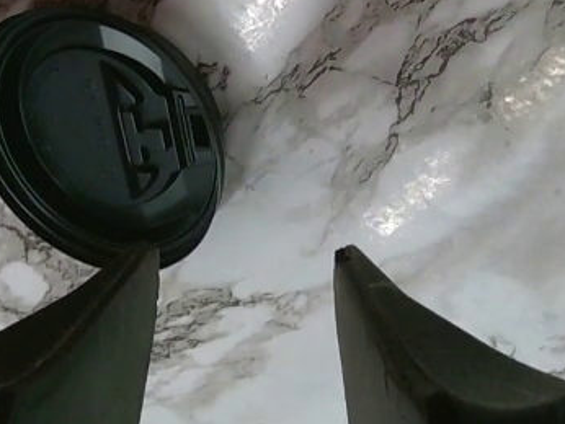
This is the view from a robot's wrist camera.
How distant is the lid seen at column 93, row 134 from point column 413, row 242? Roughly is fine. 0.11 m
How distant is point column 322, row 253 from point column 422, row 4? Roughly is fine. 0.09 m
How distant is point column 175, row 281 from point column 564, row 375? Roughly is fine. 0.15 m
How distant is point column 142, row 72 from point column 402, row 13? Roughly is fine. 0.08 m
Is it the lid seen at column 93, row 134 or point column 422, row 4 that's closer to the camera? Point column 422, row 4
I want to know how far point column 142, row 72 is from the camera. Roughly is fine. 0.20 m
